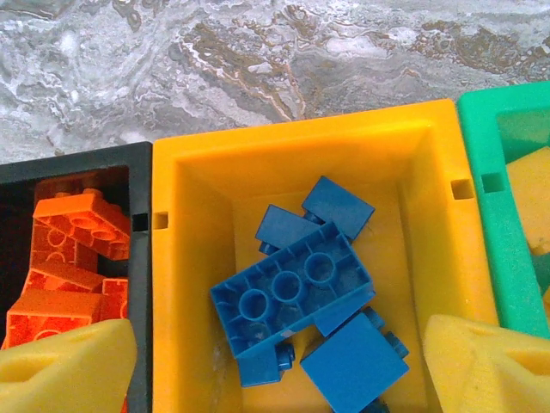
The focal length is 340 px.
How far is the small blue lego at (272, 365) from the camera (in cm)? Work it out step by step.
Real span ≈ 2.7 cm
Edge pixels: (240, 376), (294, 358)
Apparent span = √((294 - 240)² + (376 - 358)²) = 57 px
Depth = focal length · real span / apparent span = 340 · 2.7 / 57 = 16.1 cm
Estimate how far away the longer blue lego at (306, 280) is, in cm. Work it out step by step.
Real span ≈ 6.4 cm
Edge pixels: (221, 323), (356, 256)
Apparent span = √((356 - 221)² + (323 - 256)²) = 151 px
Depth = focal length · real span / apparent span = 340 · 6.4 / 151 = 14.4 cm
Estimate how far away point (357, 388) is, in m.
0.149
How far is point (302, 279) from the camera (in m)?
0.145
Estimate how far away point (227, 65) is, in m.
0.231
